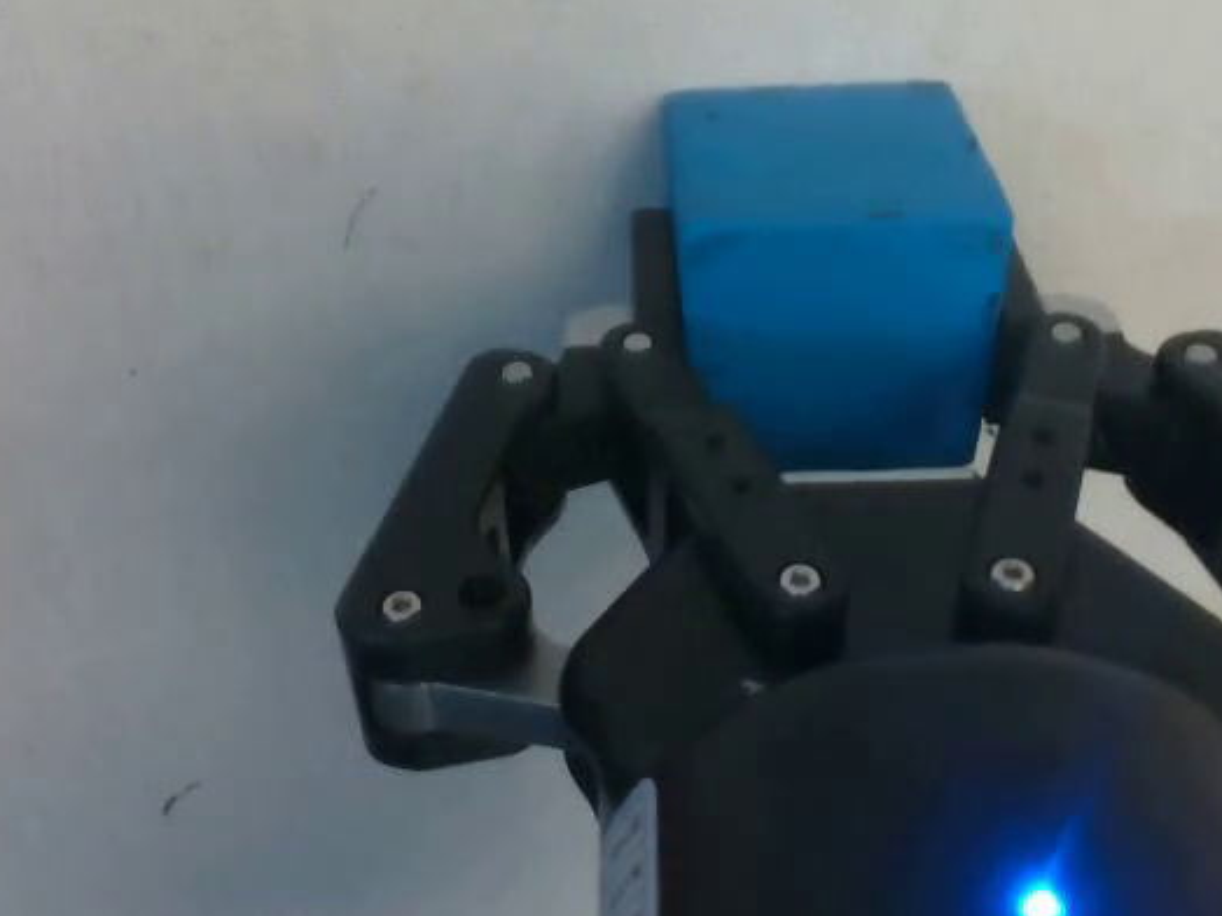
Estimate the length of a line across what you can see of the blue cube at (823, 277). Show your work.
Actual size ≈ 4.6 cm
Edge pixels: (681, 282), (1006, 271)
Size in pixels = √((1006 - 681)² + (282 - 271)²) = 325 px
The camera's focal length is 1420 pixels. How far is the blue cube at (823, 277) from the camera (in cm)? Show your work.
Depth = focal length × actual size / size in pixels = 1420 × 4.6 / 325 = 20.1 cm
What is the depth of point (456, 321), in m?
0.275
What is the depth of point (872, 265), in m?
0.201
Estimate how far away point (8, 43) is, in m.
0.235
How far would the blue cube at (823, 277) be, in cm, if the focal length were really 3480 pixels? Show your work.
Depth = focal length × actual size / size in pixels = 3480 × 4.6 / 325 = 49.3 cm
